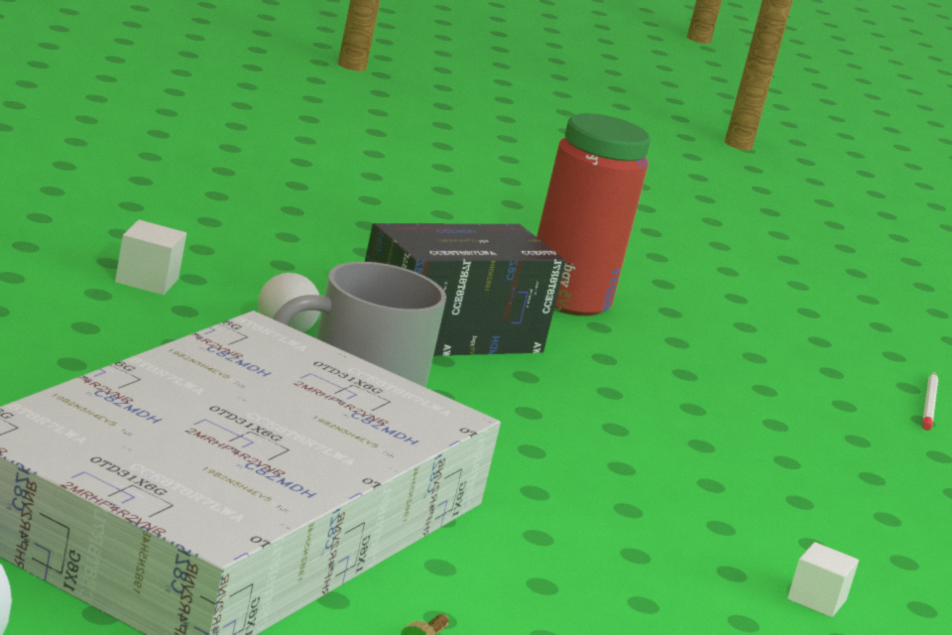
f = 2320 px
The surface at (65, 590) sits 1.21 m from the camera.
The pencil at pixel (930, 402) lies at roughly 1.71 m from the camera.
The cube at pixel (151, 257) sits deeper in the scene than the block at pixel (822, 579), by 0.23 m.
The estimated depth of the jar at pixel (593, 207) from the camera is 1.69 m.
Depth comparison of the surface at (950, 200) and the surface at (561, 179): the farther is the surface at (950, 200).
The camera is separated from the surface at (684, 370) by 1.68 m.
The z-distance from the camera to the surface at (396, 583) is 1.30 m.
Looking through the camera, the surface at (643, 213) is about 1.99 m away.
